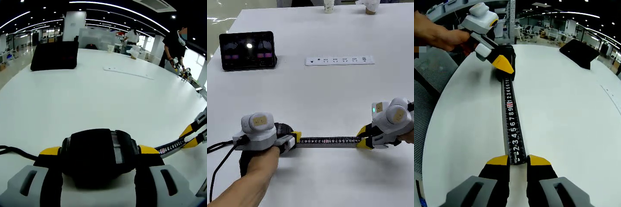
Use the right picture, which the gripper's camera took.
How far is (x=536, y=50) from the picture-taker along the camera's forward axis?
0.44 meters

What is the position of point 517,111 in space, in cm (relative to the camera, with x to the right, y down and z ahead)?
(-0.1, 1.4, 15.8)

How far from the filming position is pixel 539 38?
11.268ft

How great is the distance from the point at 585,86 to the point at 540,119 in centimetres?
22.5

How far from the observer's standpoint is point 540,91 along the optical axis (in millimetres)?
218

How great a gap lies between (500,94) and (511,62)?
83 mm

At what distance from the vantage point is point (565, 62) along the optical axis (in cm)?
36.9

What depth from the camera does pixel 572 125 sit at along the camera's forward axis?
0.524 feet

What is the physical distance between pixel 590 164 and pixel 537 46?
63.2 cm

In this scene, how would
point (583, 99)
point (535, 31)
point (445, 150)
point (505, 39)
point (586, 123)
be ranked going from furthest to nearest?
point (535, 31), point (505, 39), point (583, 99), point (586, 123), point (445, 150)

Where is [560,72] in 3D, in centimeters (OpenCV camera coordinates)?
(14.8, -11.0, 29.2)

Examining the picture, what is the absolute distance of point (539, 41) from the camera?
332.0 cm

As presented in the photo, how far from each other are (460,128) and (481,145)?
5.5cm

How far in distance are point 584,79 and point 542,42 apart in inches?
156.11

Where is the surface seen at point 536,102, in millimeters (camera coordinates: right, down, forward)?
(39, -3, 195)

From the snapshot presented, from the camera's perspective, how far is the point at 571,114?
17.8 cm

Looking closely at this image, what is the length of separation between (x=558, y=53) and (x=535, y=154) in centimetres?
53.9

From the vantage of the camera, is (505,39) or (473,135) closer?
(473,135)

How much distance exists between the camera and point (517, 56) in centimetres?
36.6

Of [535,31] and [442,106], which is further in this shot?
[535,31]

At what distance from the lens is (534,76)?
0.26 metres

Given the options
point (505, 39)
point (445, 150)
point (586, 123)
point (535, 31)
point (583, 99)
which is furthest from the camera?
point (535, 31)

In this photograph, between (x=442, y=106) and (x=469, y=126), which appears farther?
(x=442, y=106)
